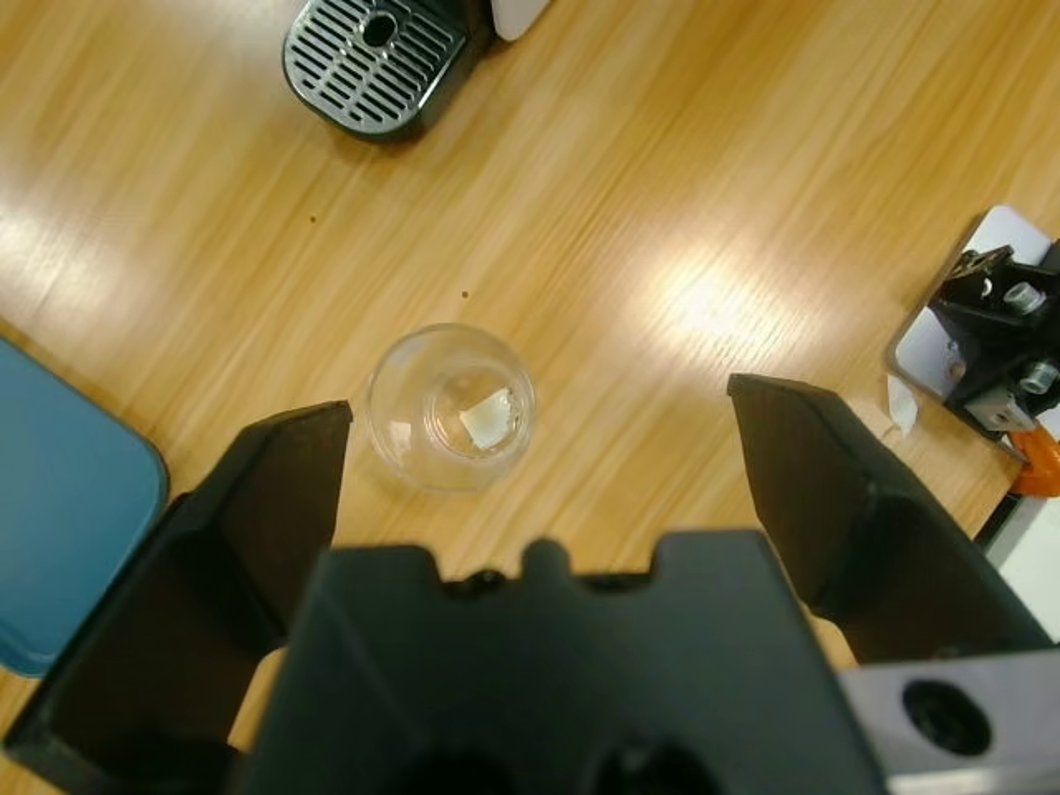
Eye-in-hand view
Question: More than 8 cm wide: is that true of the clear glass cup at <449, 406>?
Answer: yes

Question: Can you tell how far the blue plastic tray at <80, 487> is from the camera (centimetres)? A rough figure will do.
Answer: 29

